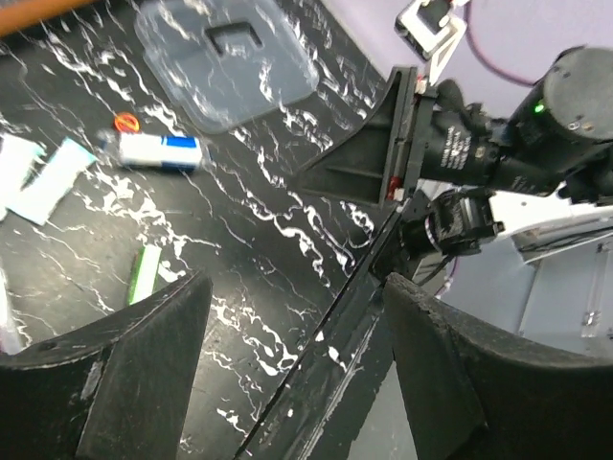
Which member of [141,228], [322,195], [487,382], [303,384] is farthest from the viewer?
[303,384]

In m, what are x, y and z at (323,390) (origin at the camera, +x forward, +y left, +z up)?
(0.453, -0.029, -0.191)

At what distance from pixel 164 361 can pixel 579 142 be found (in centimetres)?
24.4

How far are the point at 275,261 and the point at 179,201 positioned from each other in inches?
5.22

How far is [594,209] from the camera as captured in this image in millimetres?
428

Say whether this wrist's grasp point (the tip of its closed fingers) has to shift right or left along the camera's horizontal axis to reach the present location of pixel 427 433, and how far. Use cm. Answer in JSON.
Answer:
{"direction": "right", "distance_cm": 3.5}

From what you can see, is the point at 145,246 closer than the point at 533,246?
Yes

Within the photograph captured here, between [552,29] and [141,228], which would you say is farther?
[552,29]

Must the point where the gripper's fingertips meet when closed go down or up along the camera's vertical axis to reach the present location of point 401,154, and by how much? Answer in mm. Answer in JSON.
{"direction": "up", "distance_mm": 77}

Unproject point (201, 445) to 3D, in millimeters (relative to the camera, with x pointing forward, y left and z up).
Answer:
(365, 96, -208)

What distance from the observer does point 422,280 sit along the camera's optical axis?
548 millimetres

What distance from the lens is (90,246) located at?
35.9 centimetres

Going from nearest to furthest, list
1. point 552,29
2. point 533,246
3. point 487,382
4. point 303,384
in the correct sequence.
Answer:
point 487,382
point 303,384
point 552,29
point 533,246

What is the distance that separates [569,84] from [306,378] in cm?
37.7

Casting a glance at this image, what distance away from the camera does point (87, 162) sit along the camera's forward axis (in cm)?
37.6

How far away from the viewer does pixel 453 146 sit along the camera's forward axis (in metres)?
0.279

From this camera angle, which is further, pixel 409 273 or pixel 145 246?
pixel 409 273

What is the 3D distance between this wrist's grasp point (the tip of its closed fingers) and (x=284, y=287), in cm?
31.5

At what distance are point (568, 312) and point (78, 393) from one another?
78.4cm

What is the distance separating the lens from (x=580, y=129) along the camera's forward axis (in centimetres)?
20.5

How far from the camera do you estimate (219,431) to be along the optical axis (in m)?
0.377

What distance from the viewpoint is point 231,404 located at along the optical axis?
1.279 ft

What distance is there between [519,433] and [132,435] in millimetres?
77

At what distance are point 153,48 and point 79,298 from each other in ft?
0.999

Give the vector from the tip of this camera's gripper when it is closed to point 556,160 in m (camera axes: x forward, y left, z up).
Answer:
(0.092, -0.169, 0.066)

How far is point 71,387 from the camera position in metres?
0.061

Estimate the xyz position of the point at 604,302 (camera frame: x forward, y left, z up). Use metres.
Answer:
(0.614, -0.506, -0.115)
